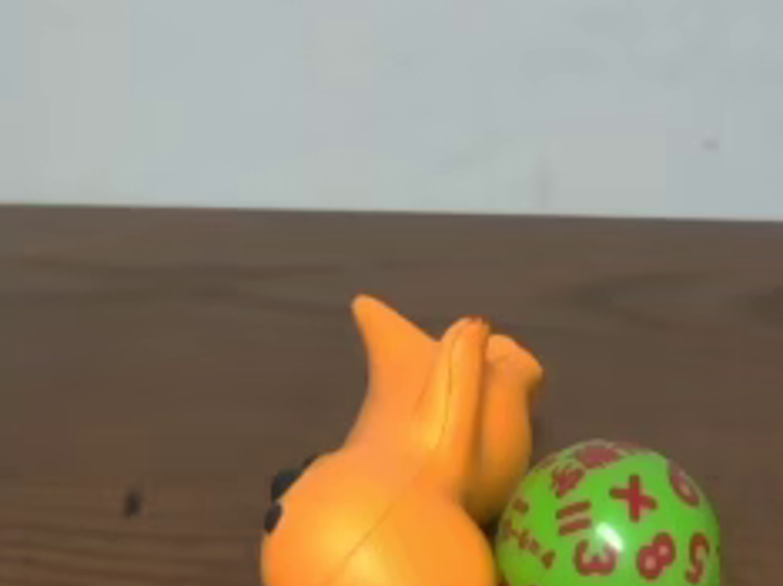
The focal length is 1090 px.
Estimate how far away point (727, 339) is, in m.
0.502
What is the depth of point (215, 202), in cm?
66.8
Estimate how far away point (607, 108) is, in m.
0.597
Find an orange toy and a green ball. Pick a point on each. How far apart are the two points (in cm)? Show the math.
Orange toy: at (373, 554), depth: about 29.5 cm
Green ball: at (610, 570), depth: about 29.4 cm
Offset across the image: about 6.4 cm
Depth offset = 29.5 - 29.4 = 0.1 cm
Total distance = sqrt(offset across the image^2 + depth offset^2) = sqrt(6.4^2 + 0.1^2) = 6.4 cm
